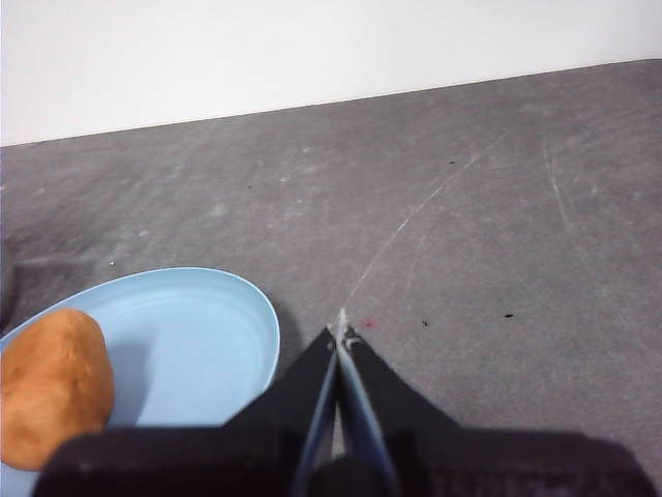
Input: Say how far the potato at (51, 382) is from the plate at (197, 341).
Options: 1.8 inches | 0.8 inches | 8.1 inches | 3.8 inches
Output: 3.8 inches
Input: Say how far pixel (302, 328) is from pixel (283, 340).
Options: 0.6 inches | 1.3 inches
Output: 0.6 inches
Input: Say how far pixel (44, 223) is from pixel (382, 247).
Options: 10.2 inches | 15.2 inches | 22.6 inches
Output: 15.2 inches
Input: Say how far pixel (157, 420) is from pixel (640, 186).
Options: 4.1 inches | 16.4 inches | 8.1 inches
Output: 16.4 inches
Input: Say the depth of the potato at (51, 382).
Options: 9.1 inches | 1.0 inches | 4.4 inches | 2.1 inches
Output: 9.1 inches
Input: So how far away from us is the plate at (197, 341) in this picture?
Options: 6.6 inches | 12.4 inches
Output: 12.4 inches
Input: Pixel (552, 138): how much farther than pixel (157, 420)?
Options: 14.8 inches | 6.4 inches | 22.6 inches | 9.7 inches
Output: 9.7 inches
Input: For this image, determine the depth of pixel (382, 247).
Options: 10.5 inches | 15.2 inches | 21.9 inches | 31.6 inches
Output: 15.2 inches
